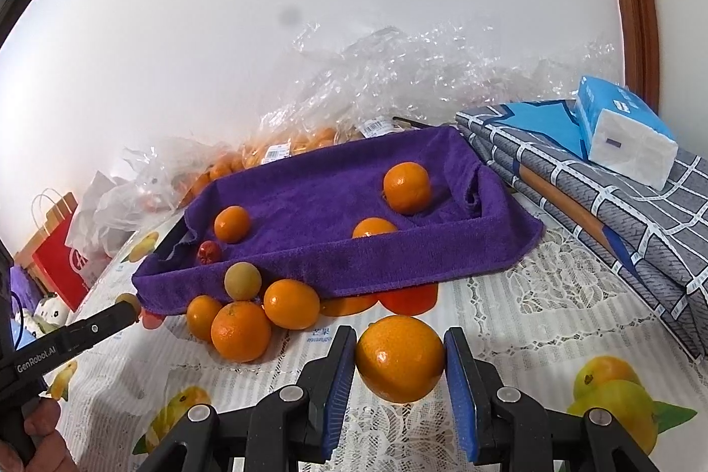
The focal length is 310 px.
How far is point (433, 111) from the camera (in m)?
0.385
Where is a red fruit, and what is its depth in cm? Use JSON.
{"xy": [210, 251], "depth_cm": 25.3}
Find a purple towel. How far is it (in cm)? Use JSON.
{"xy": [306, 203], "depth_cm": 31.9}
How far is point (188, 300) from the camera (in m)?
0.212
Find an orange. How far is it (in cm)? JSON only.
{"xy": [398, 353], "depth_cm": 10.2}
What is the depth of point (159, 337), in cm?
20.4
